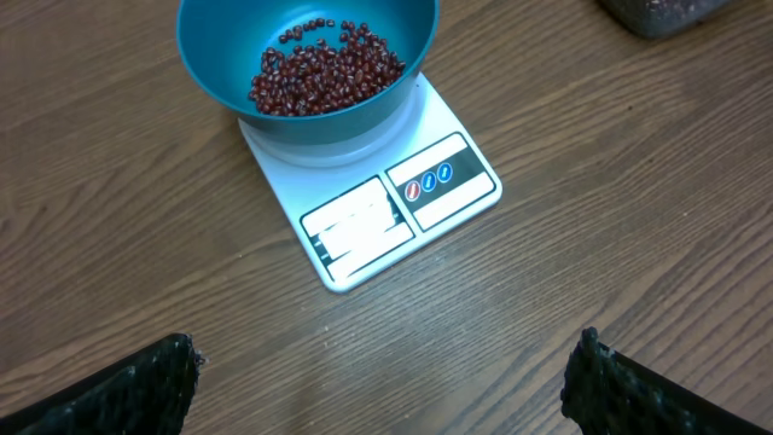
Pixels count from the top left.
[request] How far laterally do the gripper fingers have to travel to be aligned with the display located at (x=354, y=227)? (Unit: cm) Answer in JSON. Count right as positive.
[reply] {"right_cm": -2.4}
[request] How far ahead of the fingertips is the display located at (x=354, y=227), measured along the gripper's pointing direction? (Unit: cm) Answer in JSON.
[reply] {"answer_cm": 18.3}
